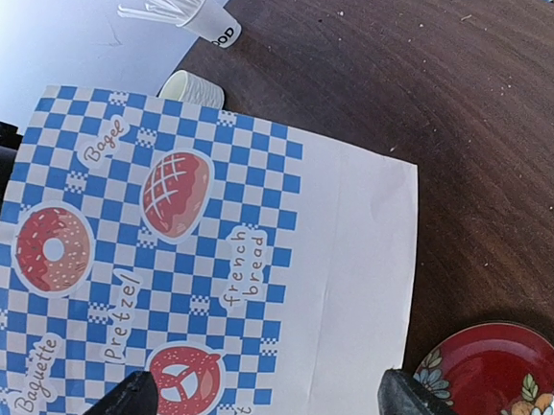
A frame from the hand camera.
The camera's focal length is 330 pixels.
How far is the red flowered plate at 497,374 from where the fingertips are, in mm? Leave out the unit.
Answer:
251
